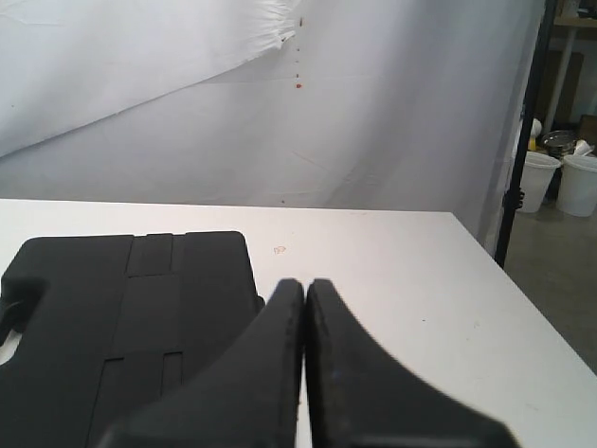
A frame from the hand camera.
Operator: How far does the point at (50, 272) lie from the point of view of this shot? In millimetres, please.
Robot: 419 millimetres
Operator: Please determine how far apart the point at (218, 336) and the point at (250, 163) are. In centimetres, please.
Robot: 68.5 centimetres
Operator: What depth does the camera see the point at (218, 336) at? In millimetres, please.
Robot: 356 millimetres
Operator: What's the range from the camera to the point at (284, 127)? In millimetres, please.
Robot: 978 millimetres
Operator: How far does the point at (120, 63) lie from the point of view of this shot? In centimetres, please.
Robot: 89.1 centimetres
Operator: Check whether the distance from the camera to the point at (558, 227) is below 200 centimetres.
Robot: Nope
